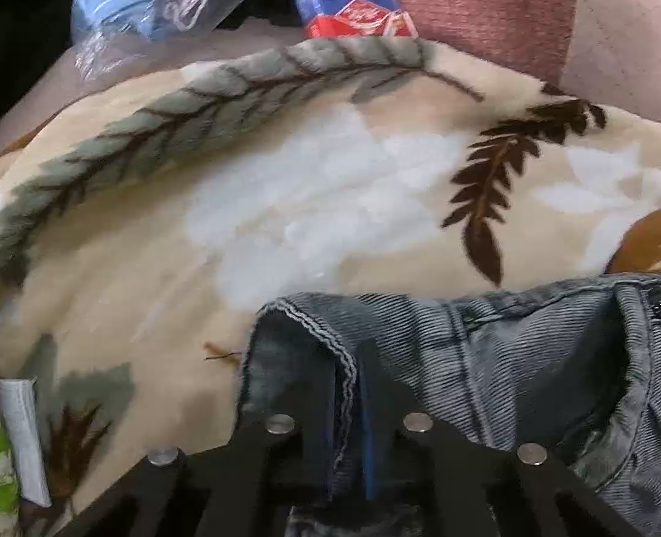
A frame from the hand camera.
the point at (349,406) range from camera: 10.5 cm
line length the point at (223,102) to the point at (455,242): 11.2 cm
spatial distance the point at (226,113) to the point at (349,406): 11.5 cm
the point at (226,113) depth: 13.2 cm
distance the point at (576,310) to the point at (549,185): 7.4 cm
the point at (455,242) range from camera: 15.5 cm
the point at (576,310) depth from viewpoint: 12.2 cm
